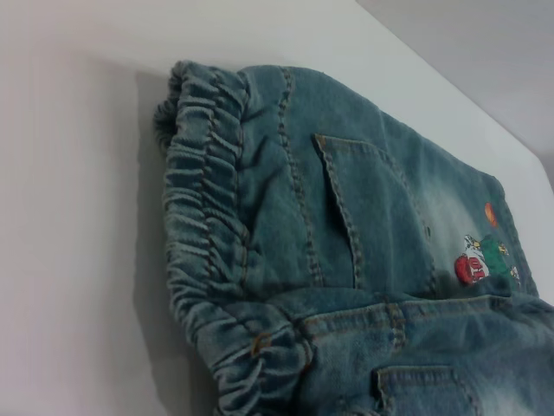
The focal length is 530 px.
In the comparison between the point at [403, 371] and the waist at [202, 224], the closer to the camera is the waist at [202, 224].
